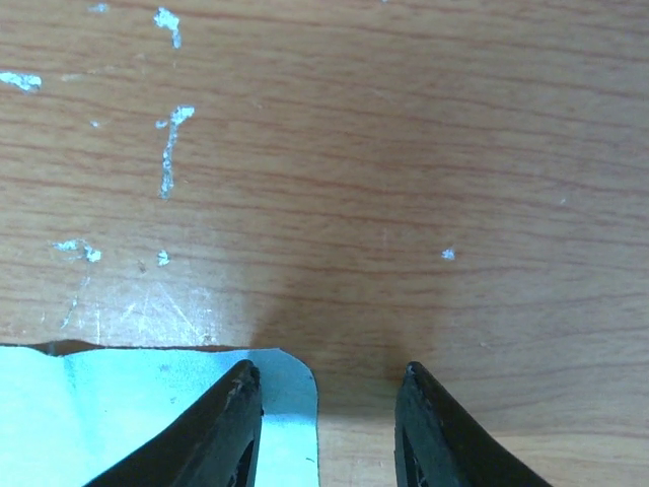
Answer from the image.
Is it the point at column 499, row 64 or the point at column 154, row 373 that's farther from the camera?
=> the point at column 154, row 373
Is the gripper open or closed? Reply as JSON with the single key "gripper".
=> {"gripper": "open"}
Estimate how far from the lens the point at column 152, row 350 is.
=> 9.7 cm
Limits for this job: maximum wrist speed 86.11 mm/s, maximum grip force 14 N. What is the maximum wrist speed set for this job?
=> 86.11 mm/s
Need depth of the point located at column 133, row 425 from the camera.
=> 10.2 cm
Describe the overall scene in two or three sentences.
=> A brown surface with a wood-grain pattern fills most of the view, with scattered pale chips and scratches toward the left. A flat, pale blue item with a rounded corner lies at the lower left. Two dark gripper fingers reach in from the bottom edge.
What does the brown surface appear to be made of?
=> It appears to be wood or a wood-effect laminate.
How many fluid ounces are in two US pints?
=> 32 fluid ounces
